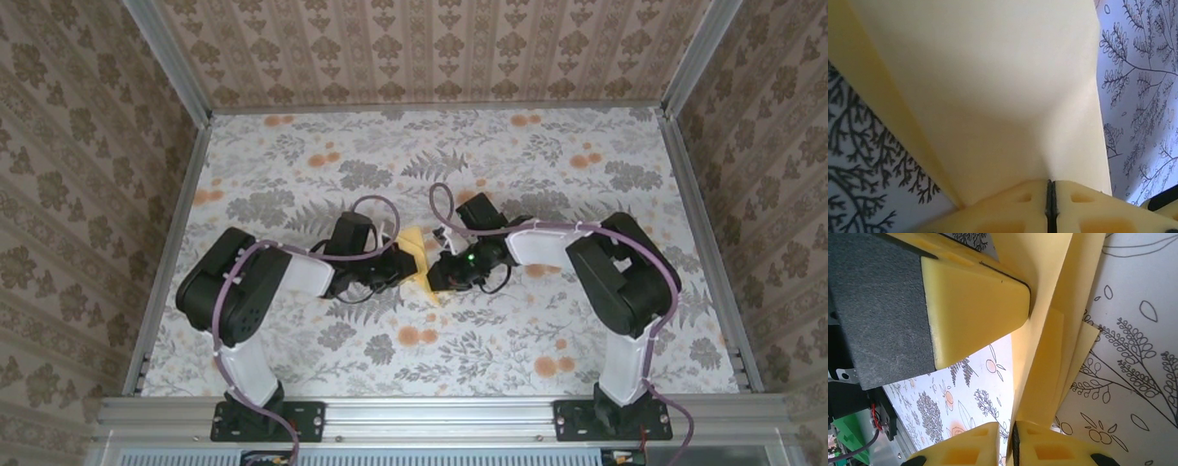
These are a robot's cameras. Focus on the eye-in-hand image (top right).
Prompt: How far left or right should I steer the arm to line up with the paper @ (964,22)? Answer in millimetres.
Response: Left by 17 millimetres.

